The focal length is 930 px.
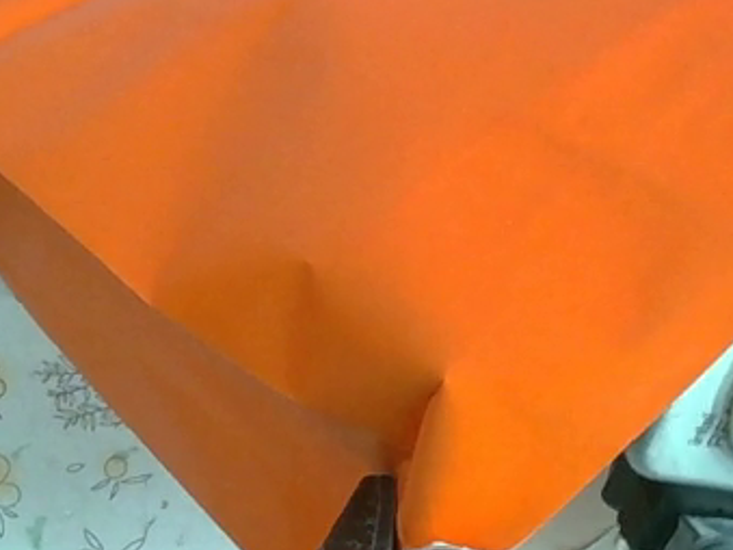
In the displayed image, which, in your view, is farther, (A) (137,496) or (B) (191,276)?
(A) (137,496)

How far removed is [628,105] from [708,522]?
0.234ft

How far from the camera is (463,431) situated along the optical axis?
125mm

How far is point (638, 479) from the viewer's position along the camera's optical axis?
14.1 centimetres

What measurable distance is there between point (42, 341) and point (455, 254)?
24.4 centimetres

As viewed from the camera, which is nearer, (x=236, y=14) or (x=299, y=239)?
(x=299, y=239)

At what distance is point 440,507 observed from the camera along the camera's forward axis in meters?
0.118

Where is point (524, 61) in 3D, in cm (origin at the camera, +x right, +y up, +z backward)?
(2.9, 3.8, -17.3)

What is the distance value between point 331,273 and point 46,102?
8.4 cm

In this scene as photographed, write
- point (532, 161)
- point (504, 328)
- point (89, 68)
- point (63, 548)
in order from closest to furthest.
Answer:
point (504, 328) → point (532, 161) → point (89, 68) → point (63, 548)

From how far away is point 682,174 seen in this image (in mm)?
149

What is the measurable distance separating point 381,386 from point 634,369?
3.7 centimetres

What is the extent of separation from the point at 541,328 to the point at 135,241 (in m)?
0.075

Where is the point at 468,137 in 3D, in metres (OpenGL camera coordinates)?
(0.018, 0.023, -0.162)

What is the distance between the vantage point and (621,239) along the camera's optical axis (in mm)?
142

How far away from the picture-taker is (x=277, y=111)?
0.177 metres

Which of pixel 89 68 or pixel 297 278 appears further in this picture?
pixel 89 68

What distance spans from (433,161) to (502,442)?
0.055 meters

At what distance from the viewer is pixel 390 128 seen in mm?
166

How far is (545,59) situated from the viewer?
0.172 meters

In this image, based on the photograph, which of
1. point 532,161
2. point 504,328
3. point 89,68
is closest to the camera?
point 504,328

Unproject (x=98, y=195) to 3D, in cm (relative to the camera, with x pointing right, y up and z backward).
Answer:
(-4.9, 1.4, -17.6)

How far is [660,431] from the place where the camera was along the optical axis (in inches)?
5.26
